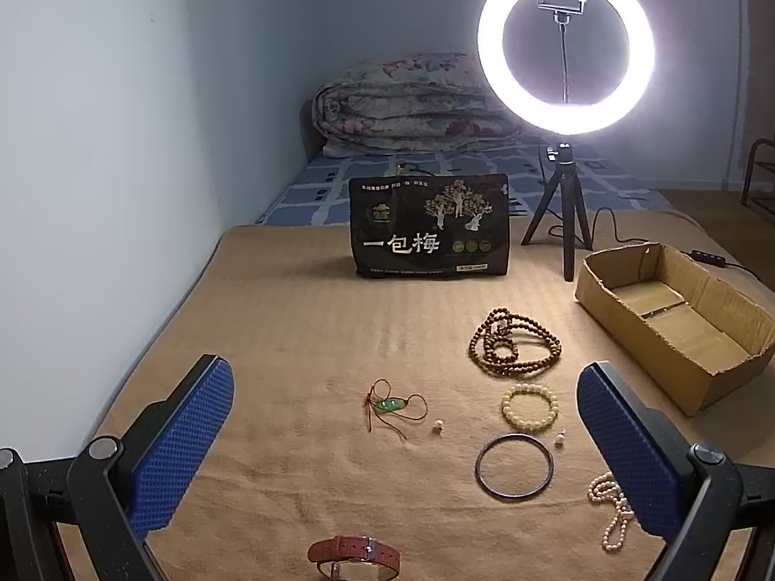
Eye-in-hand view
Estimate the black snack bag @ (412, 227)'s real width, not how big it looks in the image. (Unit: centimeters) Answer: 15.0 cm.
